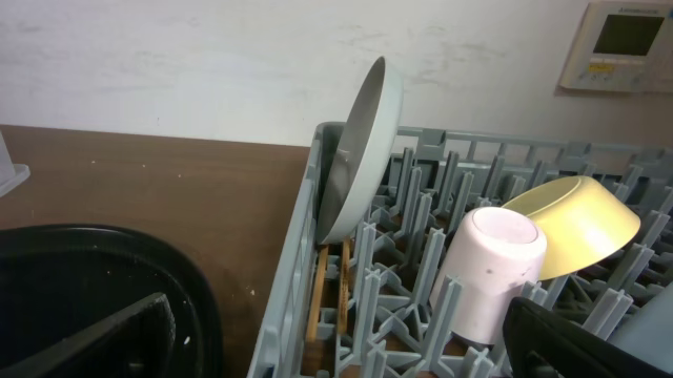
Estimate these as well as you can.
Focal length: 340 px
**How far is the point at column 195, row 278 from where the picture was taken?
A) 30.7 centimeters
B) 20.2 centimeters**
A)

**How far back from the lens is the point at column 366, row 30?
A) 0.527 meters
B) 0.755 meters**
A)

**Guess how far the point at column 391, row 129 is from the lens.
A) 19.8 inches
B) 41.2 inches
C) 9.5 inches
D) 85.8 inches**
C)

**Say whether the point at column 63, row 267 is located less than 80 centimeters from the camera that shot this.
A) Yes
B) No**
A)

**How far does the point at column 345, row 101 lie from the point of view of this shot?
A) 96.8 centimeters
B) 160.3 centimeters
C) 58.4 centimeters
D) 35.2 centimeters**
C)

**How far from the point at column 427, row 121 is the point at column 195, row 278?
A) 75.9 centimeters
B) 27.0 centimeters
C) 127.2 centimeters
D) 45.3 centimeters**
D)

